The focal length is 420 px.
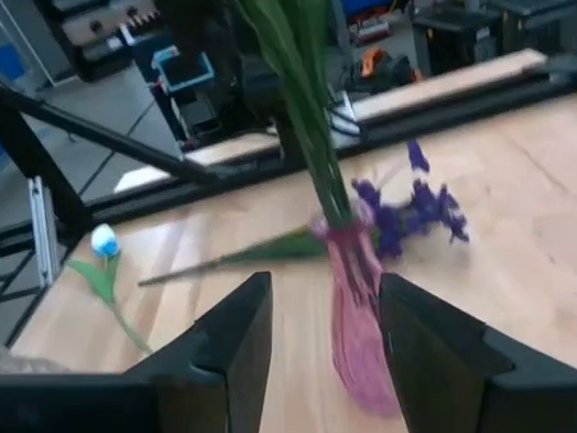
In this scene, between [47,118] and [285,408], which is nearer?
[285,408]

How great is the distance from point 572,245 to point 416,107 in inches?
12.19

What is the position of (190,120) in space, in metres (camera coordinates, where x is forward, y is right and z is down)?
(2.678, -0.638, -0.624)

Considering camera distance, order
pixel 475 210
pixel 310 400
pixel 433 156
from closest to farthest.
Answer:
pixel 310 400 → pixel 475 210 → pixel 433 156

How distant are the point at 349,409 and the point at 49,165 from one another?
1.703ft

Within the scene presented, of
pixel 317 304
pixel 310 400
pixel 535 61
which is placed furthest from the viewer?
pixel 535 61

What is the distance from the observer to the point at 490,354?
64 millimetres

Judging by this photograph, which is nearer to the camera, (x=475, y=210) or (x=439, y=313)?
(x=439, y=313)

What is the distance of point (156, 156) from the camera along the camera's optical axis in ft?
1.840

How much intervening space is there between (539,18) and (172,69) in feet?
6.390

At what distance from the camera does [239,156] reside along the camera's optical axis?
2.053 ft

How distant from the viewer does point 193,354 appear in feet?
0.203

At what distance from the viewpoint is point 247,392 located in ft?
0.237

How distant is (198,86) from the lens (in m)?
2.543

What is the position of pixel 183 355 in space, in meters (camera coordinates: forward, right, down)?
(0.062, -0.016, 0.021)

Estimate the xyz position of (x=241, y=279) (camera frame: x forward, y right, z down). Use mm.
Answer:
(431, -49, 66)

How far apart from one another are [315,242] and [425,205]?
0.377 feet

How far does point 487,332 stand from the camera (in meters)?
0.072

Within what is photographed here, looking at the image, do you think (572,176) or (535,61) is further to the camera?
(535,61)

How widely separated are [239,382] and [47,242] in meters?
0.592

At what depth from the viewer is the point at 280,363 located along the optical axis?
0.331 m

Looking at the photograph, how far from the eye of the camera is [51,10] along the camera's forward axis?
0.199 m

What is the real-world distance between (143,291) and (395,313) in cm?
42.5
